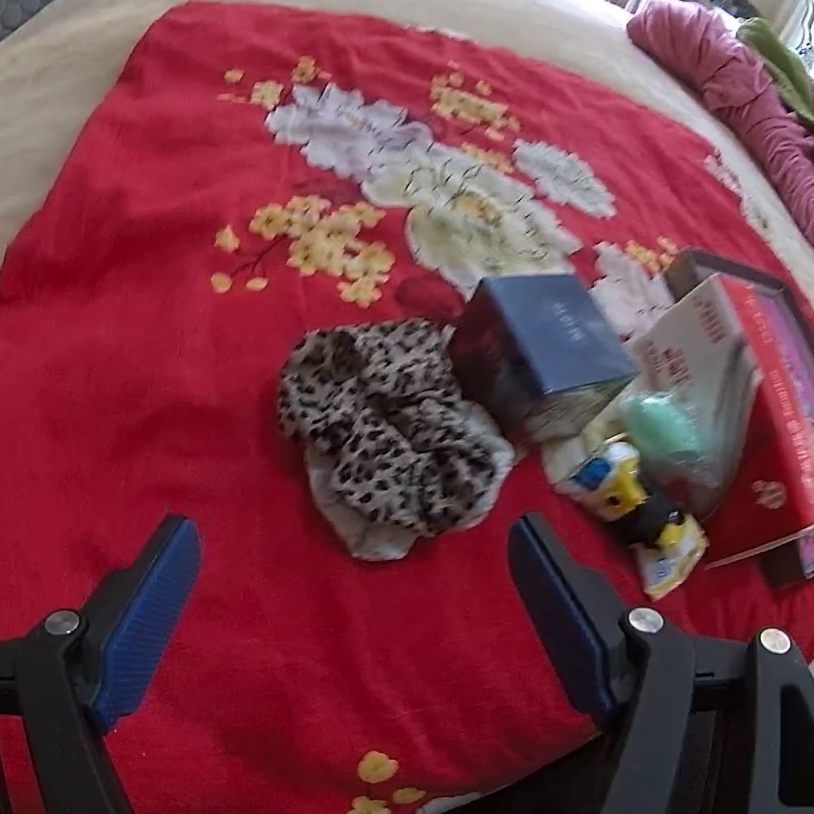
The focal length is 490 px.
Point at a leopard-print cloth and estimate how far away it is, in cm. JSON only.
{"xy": [391, 427], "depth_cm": 22.6}
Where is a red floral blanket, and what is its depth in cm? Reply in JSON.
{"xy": [122, 278], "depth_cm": 26.4}
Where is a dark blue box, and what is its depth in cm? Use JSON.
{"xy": [548, 346], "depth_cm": 22.9}
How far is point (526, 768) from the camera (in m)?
0.203
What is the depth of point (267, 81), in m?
0.397
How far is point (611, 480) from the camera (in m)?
0.247
